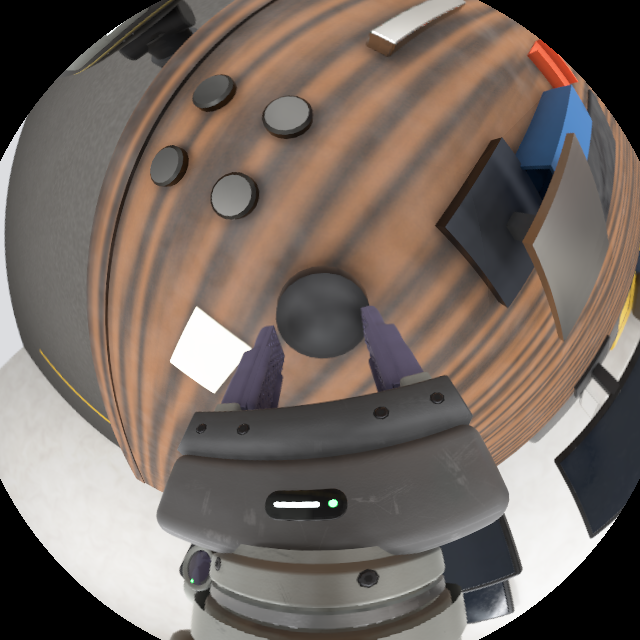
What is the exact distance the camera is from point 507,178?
116mm

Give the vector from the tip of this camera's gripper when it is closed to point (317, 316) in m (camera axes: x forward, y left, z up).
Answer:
(0.007, 0.002, 0.012)

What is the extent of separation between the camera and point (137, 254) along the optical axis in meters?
0.163

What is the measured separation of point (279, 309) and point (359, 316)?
0.061m

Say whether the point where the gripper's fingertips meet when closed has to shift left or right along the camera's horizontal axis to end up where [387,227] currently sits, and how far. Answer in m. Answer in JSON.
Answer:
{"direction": "right", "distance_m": 0.056}

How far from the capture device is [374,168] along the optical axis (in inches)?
5.51

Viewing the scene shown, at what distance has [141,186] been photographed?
0.132 m

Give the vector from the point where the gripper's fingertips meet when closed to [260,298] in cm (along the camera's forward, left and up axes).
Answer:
(3.7, 5.5, 2.9)

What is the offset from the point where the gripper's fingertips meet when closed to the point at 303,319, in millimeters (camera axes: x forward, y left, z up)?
(8, 13, 10)

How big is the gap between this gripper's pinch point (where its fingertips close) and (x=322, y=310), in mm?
17

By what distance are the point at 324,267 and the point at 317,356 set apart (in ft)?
0.244

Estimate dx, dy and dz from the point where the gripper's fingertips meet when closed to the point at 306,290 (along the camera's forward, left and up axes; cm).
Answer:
(-0.1, 1.0, 3.0)

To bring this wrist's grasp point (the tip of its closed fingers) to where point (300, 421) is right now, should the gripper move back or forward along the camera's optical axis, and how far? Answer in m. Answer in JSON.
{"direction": "back", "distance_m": 0.093}

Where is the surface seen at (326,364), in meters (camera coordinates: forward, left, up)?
(0.225, -0.007, -0.047)

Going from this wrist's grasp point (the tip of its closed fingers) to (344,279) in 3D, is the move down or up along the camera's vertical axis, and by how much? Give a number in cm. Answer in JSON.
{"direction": "up", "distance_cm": 3.9}

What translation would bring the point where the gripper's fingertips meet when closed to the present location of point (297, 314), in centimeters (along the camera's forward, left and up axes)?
(0.6, 1.7, 1.4)

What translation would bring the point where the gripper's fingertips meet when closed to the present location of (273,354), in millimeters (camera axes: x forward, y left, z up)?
(-19, 30, -13)

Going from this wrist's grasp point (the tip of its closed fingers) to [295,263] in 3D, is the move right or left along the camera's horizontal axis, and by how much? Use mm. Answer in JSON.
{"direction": "left", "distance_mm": 21}

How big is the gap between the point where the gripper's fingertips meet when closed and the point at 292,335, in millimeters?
26
